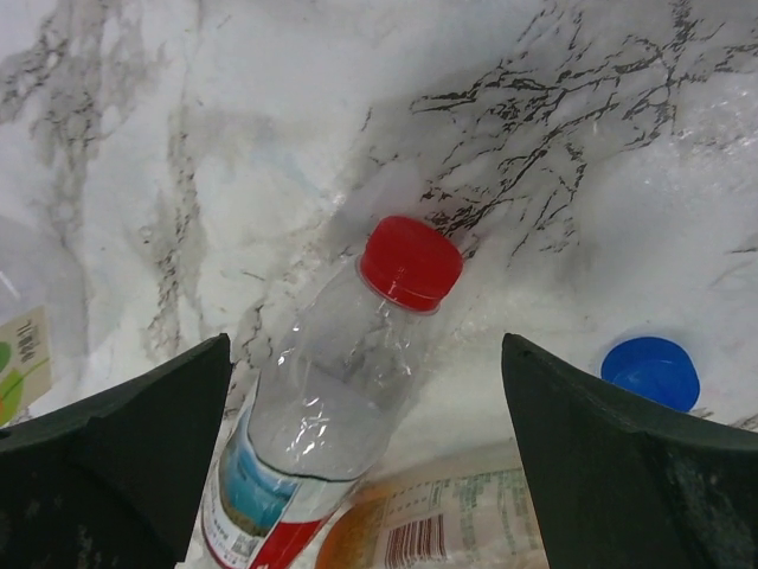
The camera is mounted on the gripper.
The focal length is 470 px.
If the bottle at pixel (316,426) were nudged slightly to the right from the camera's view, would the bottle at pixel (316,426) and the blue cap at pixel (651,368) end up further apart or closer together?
closer together
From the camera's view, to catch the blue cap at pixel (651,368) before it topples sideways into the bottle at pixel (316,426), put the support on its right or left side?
left
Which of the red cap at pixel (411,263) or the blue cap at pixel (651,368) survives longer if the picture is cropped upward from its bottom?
the red cap
